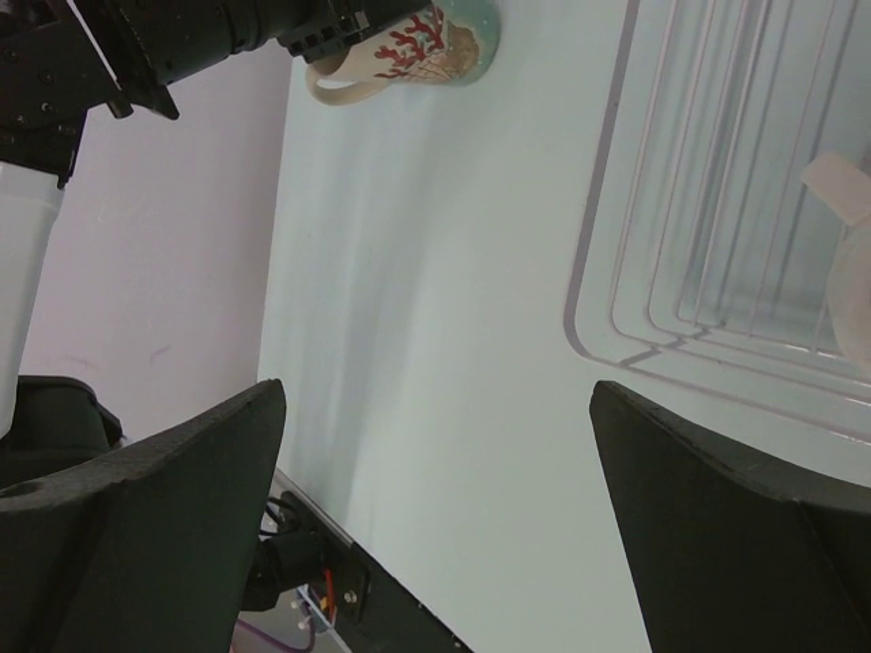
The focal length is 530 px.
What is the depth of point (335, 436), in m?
0.627
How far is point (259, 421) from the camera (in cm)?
12.9
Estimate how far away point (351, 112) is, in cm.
60.0
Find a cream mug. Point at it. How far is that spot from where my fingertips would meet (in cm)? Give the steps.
Where the fingertips would meet: pixel (437, 389), depth ≈ 14.9 cm
Cream mug: pixel (445, 44), depth ≈ 39.9 cm
Forward = object depth − fingertip depth = 39.9 − 14.9 = 25.0 cm
Right of the fingertips ≈ 0.4 cm
Down from the fingertips ≈ -23.2 cm
Distance = √(forward² + right² + down²) = √(25.0² + 0.4² + (-23.2)²) = 34.1 cm
